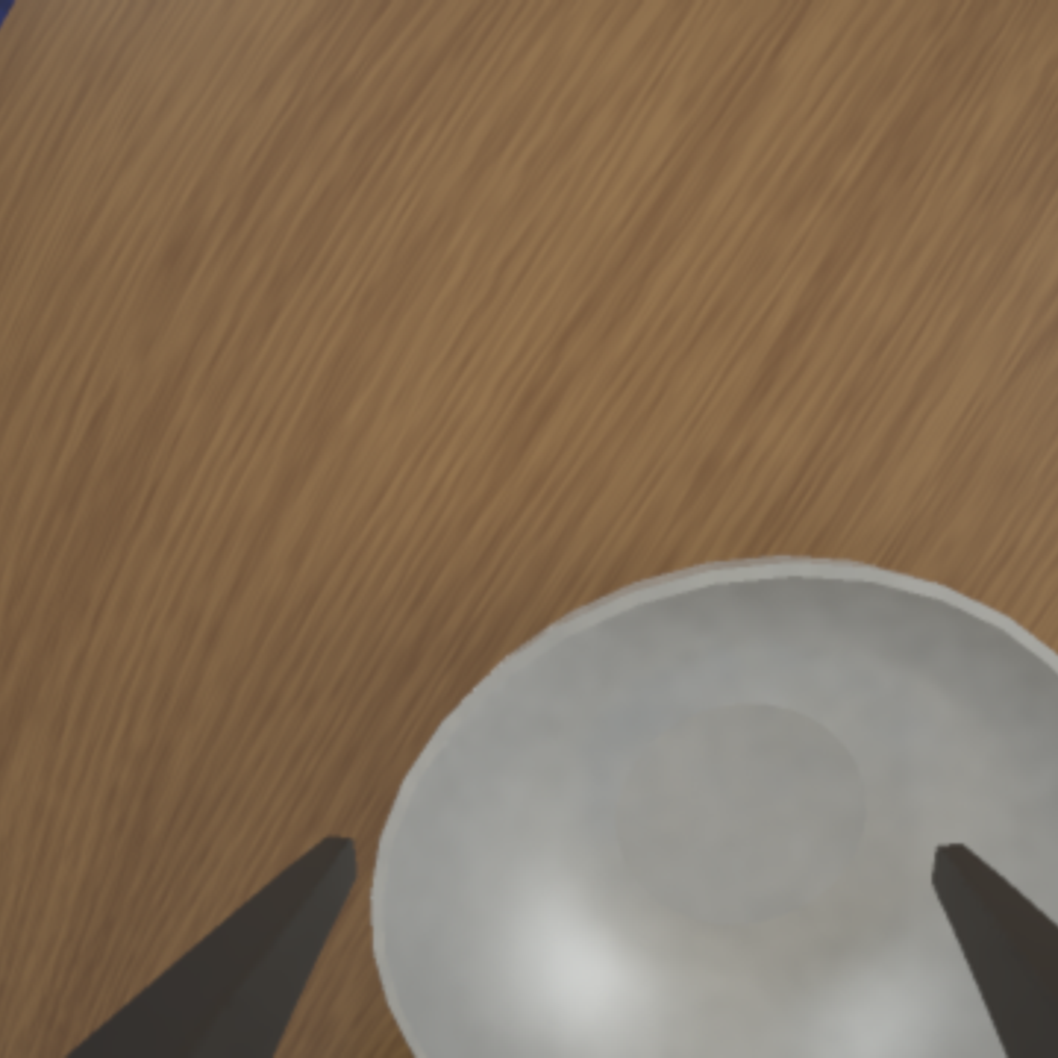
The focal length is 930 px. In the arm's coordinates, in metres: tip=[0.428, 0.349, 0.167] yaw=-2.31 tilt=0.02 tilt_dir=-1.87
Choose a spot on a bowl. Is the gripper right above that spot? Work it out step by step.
Bowl: at (745, 824)
Spot straight below the gripper: (639, 602)
Offset right in the image ≈ 0.034 m
Offset up in the image ≈ -0.084 m
Image right, in the arm's axes = (cos(yaw), sin(yaw)) = (cos(-2.31), sin(-2.31)) = (-0.674, -0.739)
Image up, in the arm's axes = (-sin(yaw), cos(yaw)) = (0.739, -0.674)
Move = offset right * image right + offset up * image up = 0.034 * (-0.674, -0.739) + (-0.084) * (0.739, -0.674) = (-0.085, 0.031) m
Goal = tip + move = (0.428, 0.349) + (-0.085, 0.031) = (0.343, 0.380) m
Distance to move = sqrt((-0.085)^2 + 0.031^2) = 0.090 m
Lined up (within 0.02 m)? 0.090 >= 0.02, so no
